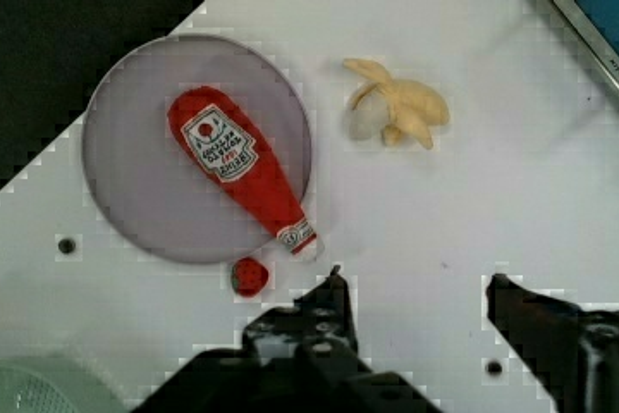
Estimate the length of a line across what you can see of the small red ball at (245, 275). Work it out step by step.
True size ~ 3.8 cm
Endpoints: (234, 264), (260, 289)
Size in the image = sqrt((260 - 234)**2 + (289 - 264)**2) = 36 px
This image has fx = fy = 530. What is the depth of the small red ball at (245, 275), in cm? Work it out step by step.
Distance = focal length * true size / size in the image = 530 * 3.8 / 36 = 55.9 cm
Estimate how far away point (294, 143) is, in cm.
55.3
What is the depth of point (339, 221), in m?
0.56
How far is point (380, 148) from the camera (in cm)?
57.2
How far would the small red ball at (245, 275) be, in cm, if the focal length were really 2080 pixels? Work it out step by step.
Distance = focal length * true size / size in the image = 2080 * 3.8 / 36 = 219.6 cm
